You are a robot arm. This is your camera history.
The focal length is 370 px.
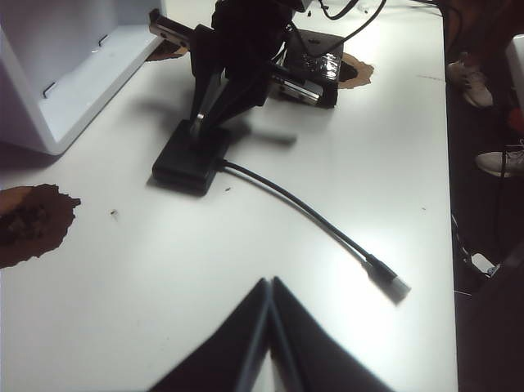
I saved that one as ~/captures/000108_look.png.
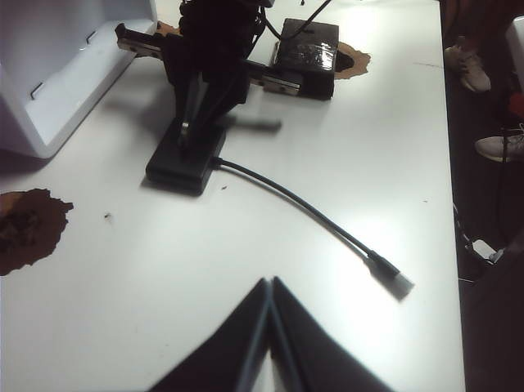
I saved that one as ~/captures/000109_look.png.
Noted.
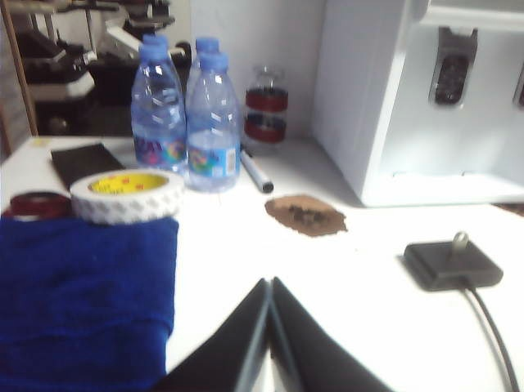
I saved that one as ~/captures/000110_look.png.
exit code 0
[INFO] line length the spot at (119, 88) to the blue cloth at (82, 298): 133.9 inches
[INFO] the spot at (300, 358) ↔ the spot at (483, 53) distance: 17.9 inches
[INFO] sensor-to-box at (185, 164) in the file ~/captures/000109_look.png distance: 12.7 inches
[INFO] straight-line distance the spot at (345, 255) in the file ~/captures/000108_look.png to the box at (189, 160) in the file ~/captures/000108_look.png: 6.3 inches
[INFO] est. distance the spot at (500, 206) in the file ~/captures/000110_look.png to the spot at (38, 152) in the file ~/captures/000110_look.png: 25.8 inches
